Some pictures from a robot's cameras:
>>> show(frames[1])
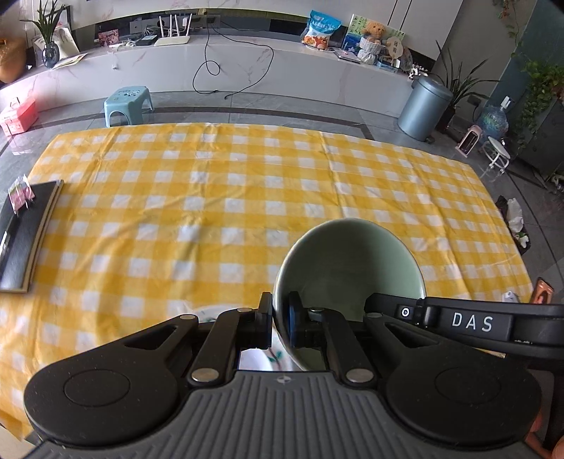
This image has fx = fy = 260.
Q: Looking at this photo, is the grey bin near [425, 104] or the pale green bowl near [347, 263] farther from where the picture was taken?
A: the grey bin
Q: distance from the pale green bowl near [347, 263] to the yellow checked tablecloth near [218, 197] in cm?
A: 26.8 centimetres
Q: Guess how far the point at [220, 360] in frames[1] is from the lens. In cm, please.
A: 6.6 centimetres
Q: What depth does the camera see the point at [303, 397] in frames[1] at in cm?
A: 5.2 centimetres
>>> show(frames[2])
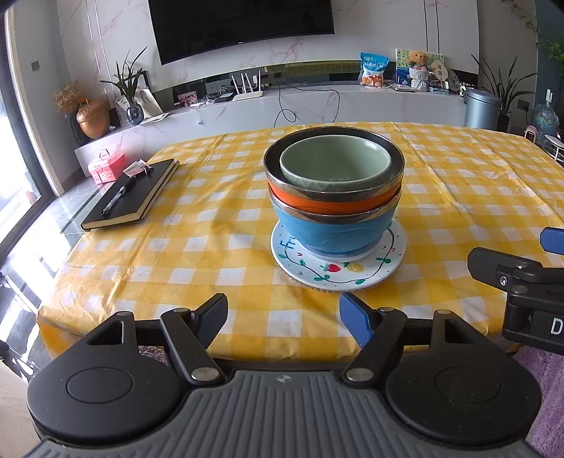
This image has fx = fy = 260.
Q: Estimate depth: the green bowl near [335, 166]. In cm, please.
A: 24.4 centimetres
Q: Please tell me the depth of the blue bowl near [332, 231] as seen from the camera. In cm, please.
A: 20.3 centimetres
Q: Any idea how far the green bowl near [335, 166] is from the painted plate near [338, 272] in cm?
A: 10.1 centimetres
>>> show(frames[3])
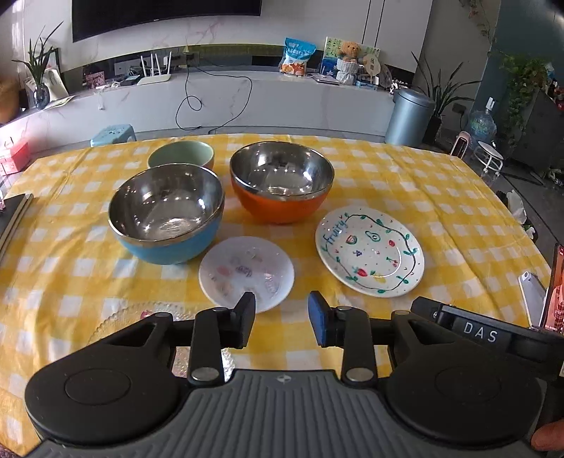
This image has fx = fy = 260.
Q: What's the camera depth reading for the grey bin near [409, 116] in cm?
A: 128.9 centimetres
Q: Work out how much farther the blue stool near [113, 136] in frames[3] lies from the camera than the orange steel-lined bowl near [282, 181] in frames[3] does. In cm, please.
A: 65.2 centimetres
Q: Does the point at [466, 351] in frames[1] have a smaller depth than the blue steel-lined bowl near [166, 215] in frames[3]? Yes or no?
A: yes
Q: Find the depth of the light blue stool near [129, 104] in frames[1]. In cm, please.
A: 91.2 centimetres
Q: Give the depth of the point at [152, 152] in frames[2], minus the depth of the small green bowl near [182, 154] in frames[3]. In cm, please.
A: 130.6 centimetres
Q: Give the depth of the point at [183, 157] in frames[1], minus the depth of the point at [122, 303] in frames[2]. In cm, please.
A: 16.2 centimetres
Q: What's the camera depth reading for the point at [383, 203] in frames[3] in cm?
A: 38.4 centimetres
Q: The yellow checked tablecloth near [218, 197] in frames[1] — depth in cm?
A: 38.3 centimetres
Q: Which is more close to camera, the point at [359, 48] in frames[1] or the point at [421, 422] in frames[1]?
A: the point at [421, 422] in frames[1]
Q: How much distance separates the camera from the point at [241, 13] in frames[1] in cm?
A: 110.7 centimetres
